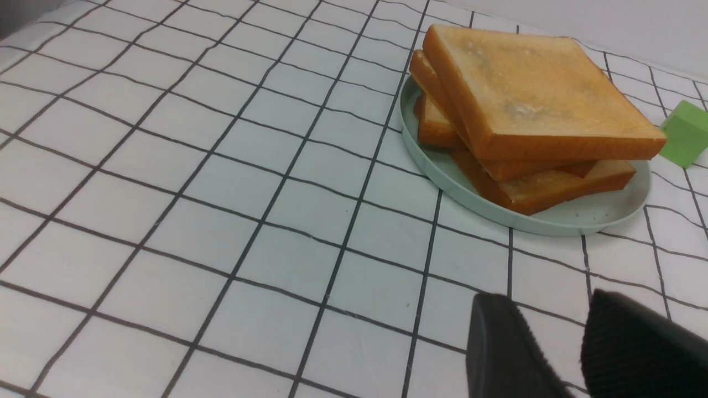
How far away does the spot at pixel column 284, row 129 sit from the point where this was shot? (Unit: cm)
That's 32.9 cm.
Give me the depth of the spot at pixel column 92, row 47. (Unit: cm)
Somewhere near 34.5 cm.
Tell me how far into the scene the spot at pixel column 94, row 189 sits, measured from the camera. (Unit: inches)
Around 10.4 in.
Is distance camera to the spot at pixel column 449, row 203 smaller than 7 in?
no
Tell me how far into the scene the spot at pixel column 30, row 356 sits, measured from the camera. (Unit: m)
Maybe 0.202 m.
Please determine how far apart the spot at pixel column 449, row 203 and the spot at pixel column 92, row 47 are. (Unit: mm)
Approximately 265 mm.
